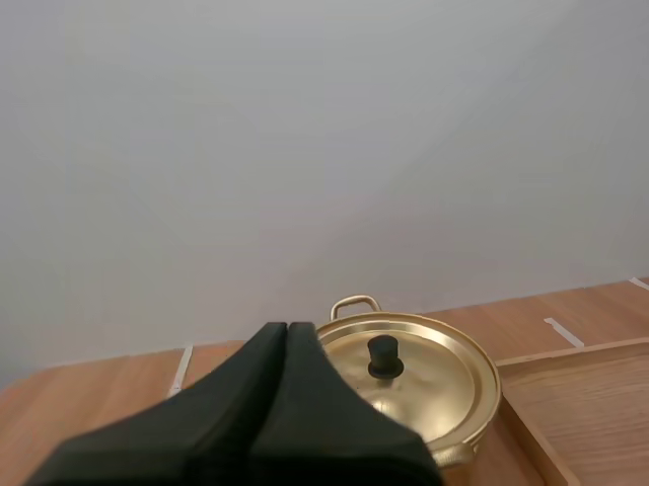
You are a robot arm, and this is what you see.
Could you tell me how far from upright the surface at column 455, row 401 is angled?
~83°
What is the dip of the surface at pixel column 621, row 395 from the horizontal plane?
~1°
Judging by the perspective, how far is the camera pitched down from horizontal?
~21°
